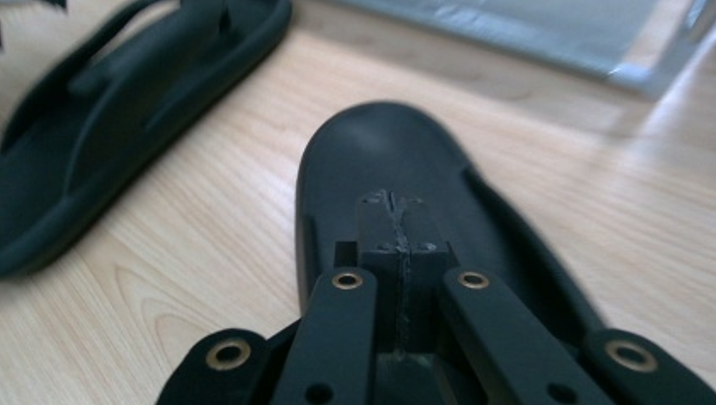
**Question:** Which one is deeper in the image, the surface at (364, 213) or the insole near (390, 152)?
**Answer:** The insole near (390, 152)

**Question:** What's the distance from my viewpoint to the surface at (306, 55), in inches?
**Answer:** About 10.9 inches

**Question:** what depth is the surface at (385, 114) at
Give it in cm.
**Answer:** About 20.7 centimeters

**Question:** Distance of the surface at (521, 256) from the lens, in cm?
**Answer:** About 15.9 centimeters

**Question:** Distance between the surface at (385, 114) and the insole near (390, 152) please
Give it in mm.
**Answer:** About 27 millimeters

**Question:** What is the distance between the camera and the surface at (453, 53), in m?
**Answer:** About 0.248 meters

